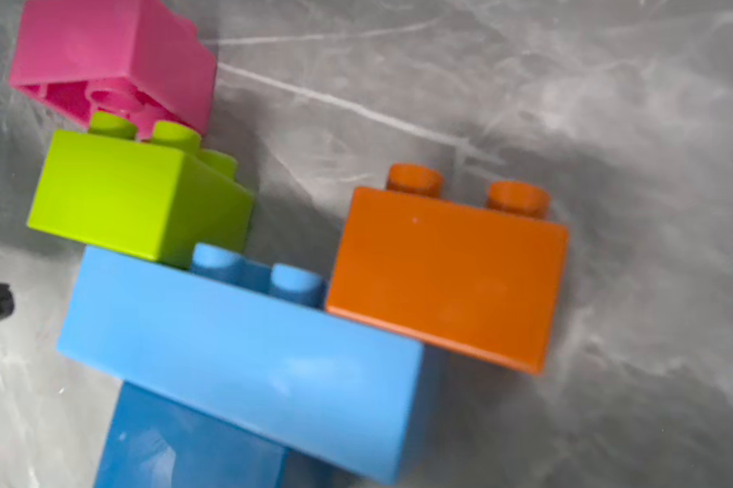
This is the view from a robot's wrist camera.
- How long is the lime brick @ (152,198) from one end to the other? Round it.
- 4 centimeters.
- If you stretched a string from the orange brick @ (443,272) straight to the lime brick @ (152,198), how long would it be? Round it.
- 5 centimeters.
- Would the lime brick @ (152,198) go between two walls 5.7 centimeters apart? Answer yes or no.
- Yes.
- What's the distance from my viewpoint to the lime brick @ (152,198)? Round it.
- 9 centimeters.
